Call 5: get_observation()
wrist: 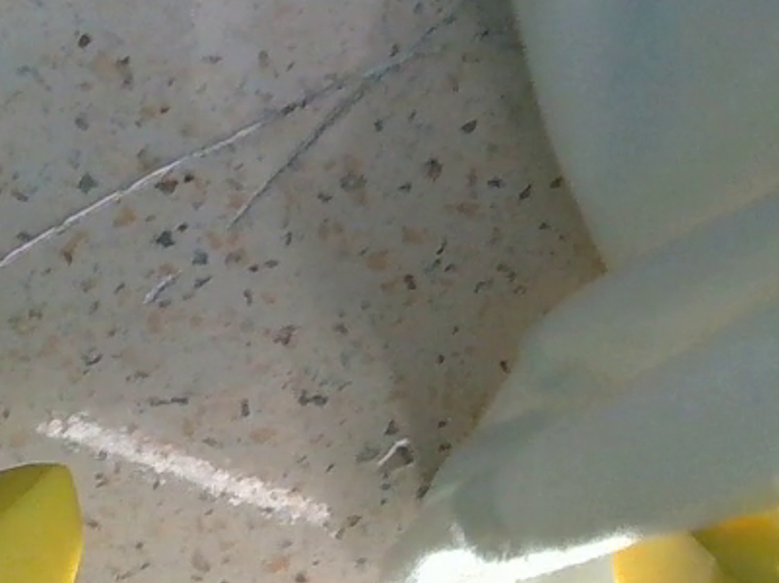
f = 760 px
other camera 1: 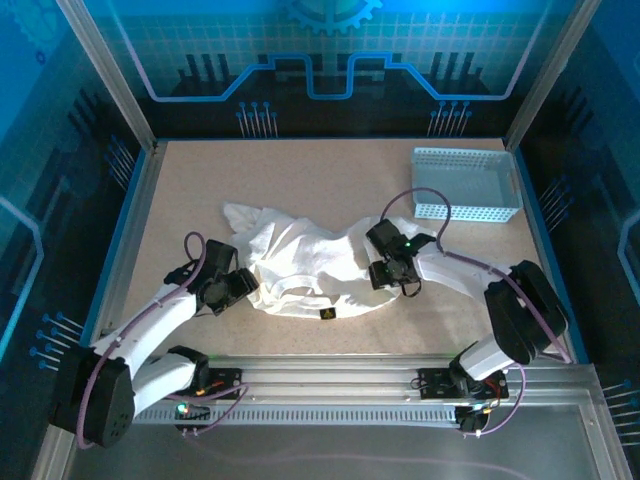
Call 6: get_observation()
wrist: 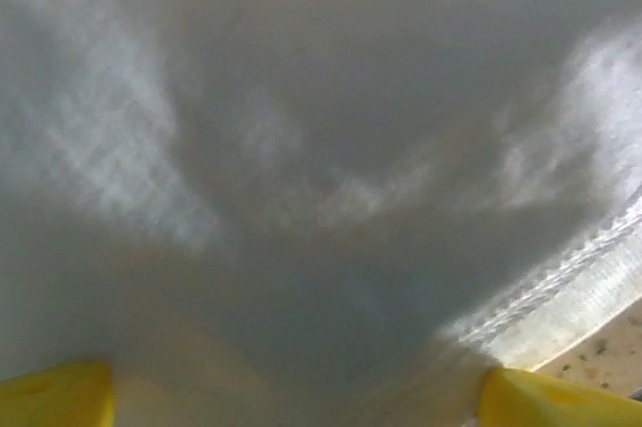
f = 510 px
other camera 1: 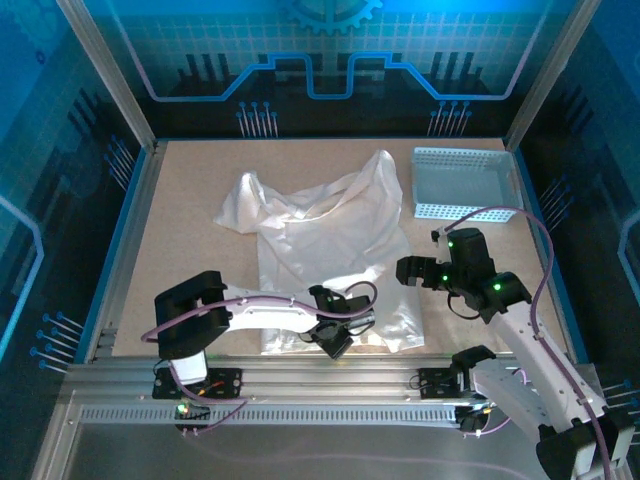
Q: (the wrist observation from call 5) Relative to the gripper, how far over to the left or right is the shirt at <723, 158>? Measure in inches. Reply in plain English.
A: Looks like 2.4 inches to the right.
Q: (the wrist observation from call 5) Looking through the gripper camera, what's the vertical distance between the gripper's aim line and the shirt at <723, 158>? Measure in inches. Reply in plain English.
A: Around 1.1 inches up, I think.
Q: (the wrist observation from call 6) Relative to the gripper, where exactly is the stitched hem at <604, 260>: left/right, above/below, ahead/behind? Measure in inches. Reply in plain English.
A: Roughly 1.9 inches to the right, 1.2 inches up and 0.0 inches back.
